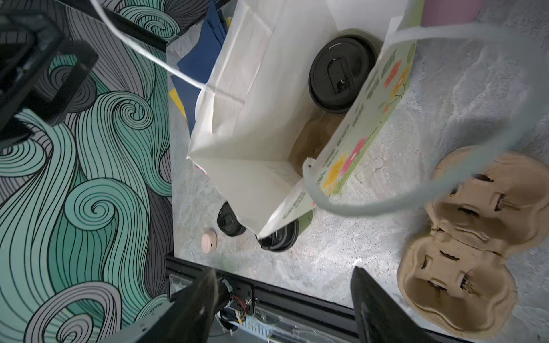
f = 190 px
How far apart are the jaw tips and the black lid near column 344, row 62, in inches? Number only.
9.3
